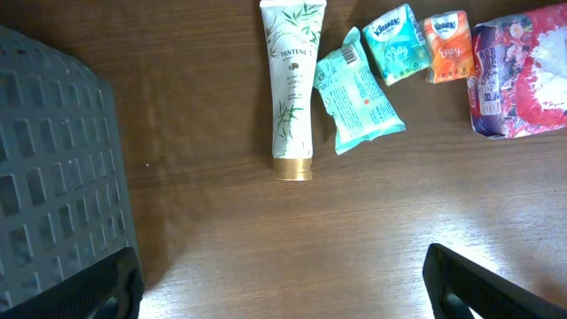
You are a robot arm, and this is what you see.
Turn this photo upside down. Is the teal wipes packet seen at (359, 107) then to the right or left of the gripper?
Left
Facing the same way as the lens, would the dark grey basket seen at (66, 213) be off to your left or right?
Left
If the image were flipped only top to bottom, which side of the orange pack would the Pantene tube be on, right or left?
Left
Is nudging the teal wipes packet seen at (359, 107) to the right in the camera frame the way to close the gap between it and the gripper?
No
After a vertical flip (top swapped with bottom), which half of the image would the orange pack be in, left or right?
Right
